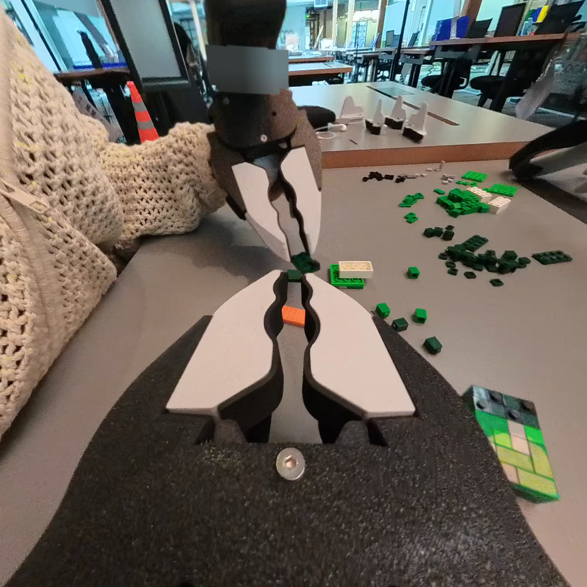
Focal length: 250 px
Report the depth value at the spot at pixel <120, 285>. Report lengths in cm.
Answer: 26.6 centimetres.
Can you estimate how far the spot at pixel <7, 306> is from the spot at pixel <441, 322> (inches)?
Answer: 11.8 inches.
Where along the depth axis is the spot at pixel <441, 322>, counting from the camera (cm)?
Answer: 21.3 centimetres.
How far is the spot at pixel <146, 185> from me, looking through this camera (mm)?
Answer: 300 millimetres.
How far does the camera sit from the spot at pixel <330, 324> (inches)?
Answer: 3.6 inches.
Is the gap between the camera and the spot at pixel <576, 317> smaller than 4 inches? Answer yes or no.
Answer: No.
